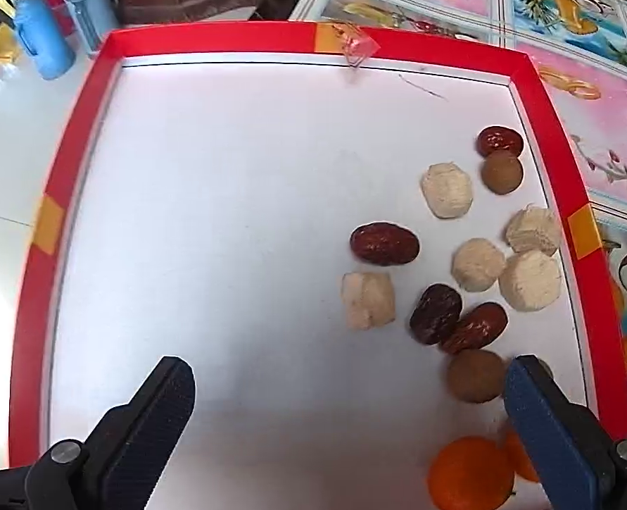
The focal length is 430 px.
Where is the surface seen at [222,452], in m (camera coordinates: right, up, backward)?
(-0.038, -0.080, -0.162)

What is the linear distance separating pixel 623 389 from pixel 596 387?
19mm

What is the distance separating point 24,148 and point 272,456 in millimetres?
1502

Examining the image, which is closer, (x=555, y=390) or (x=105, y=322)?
(x=555, y=390)

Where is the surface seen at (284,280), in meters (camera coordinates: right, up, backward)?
(-0.013, -0.011, -0.191)

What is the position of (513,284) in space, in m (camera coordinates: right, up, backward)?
(0.090, -0.014, -0.182)

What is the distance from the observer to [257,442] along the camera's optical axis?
164 millimetres

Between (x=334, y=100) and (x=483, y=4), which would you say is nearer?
(x=334, y=100)

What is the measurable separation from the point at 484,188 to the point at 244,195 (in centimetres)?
12.4

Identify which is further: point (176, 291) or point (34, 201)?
point (34, 201)

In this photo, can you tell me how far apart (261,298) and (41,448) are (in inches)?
4.93

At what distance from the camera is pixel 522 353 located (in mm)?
180

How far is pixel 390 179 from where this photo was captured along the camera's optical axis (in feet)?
0.70

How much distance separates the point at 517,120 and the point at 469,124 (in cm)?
3.6

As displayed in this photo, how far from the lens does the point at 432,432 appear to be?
0.17 meters

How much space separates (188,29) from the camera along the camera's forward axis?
0.22 m

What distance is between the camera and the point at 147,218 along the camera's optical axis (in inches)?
7.87

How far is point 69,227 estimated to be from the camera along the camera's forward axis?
193 mm

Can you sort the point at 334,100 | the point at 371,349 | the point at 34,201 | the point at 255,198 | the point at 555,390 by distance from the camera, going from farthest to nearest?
the point at 34,201 > the point at 334,100 > the point at 255,198 > the point at 371,349 > the point at 555,390

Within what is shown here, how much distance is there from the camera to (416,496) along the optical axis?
155 millimetres

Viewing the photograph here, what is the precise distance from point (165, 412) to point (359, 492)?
10.0cm

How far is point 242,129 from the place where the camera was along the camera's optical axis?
222mm

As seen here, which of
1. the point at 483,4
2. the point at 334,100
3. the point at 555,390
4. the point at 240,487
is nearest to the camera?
the point at 555,390
